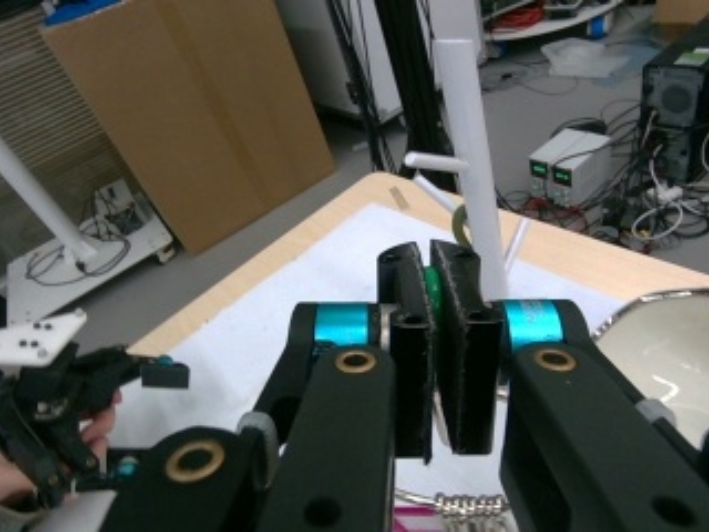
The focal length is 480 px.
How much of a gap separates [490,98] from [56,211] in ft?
6.29

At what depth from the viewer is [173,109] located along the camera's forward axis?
167.7cm

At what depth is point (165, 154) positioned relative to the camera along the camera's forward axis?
1.72 metres

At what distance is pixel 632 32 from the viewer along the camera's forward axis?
91.44 inches

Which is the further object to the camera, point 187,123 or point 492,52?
point 492,52

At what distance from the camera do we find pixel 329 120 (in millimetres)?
2541

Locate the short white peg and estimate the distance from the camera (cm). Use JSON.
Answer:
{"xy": [437, 160], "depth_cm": 26.2}

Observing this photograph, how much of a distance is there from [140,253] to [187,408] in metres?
1.62

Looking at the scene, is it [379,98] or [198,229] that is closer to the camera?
[198,229]

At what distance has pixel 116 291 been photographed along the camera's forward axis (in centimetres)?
193.2

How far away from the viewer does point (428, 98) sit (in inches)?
52.14

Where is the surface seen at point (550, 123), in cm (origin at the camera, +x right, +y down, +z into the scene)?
(80.0, -58.2, 192.3)

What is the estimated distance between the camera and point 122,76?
1553 millimetres

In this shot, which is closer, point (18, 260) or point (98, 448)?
point (98, 448)

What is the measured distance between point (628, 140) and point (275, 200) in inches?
53.65

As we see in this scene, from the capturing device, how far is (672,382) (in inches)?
11.54

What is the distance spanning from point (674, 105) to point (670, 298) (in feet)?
4.43

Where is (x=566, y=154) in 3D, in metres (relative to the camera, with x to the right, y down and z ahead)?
(0.650, -0.344, 1.447)
